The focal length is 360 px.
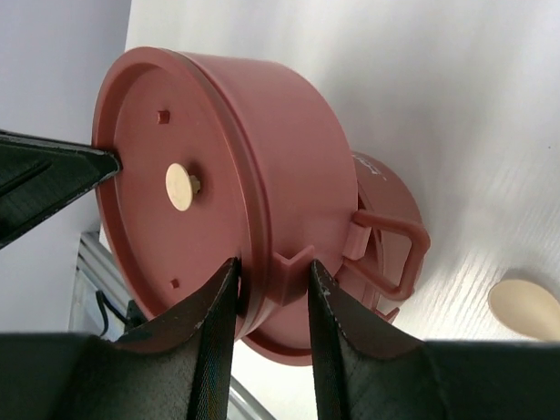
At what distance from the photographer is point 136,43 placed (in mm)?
503

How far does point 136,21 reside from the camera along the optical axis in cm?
50.0

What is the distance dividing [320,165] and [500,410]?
11.9 cm

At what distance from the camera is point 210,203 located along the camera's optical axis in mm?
160

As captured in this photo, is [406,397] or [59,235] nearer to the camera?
[406,397]

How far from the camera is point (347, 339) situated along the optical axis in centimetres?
7.1

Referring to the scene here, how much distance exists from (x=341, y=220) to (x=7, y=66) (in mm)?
573

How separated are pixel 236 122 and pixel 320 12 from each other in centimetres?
23.6

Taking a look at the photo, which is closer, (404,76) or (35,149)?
(35,149)

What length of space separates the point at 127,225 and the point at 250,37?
24.1cm

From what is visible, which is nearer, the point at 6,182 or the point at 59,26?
the point at 6,182

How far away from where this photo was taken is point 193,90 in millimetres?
130

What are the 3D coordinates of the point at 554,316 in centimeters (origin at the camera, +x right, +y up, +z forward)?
(16.4, -6.4, 20.9)

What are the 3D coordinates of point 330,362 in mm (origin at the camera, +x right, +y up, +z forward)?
(10, -30, 70)

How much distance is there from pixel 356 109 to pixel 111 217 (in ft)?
0.66

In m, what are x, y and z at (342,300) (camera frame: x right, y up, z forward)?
(0.017, -0.025, 0.098)

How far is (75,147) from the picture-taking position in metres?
0.20

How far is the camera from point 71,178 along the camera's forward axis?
200 millimetres

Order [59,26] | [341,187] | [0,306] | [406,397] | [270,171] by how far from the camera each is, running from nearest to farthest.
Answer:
[406,397]
[270,171]
[341,187]
[59,26]
[0,306]

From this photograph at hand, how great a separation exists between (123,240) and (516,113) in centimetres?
25.8

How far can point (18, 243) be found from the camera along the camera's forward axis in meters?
0.60

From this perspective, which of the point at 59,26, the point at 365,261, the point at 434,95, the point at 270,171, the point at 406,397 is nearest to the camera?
the point at 406,397

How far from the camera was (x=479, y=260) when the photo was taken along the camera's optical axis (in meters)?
0.24
